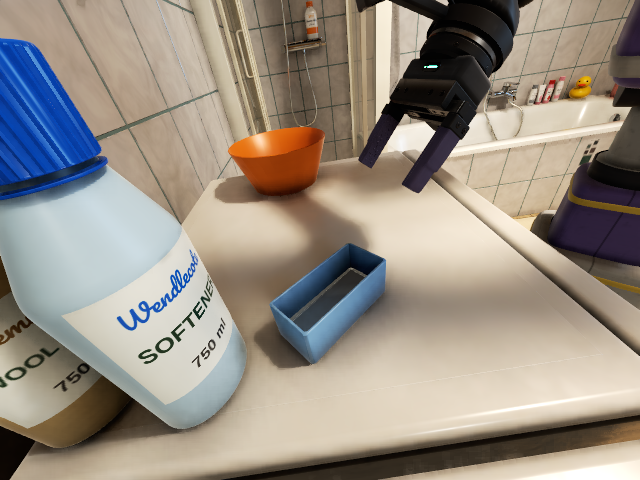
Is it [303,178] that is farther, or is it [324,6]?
[324,6]

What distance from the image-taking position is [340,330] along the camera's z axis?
0.23 meters

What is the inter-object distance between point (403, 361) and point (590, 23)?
110.72 inches

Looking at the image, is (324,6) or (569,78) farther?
(569,78)

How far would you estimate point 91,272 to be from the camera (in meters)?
0.11

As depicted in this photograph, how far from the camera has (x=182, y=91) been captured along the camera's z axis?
0.75m

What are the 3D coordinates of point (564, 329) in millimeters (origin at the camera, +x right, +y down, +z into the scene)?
(212, 78, 218)

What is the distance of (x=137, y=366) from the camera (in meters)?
0.14

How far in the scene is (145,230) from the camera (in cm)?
13.1

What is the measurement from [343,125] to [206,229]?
178.7cm

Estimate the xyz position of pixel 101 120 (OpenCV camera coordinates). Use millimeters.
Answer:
(-373, -204, 429)

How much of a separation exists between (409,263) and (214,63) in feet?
3.82

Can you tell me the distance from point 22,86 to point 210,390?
0.631 ft

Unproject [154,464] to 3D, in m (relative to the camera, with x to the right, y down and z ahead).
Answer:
(-0.118, 0.160, 0.179)

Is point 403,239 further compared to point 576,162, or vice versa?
point 576,162

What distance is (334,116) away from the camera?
6.263ft

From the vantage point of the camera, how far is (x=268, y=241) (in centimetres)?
38.5

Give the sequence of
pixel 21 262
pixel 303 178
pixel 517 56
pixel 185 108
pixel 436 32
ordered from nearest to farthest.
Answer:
pixel 21 262, pixel 436 32, pixel 303 178, pixel 185 108, pixel 517 56

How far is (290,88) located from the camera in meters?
1.68

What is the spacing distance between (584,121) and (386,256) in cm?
264.3

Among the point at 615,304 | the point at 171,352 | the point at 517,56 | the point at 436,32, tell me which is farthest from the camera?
the point at 517,56

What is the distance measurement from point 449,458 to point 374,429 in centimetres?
8.3

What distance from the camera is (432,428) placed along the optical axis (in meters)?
0.18
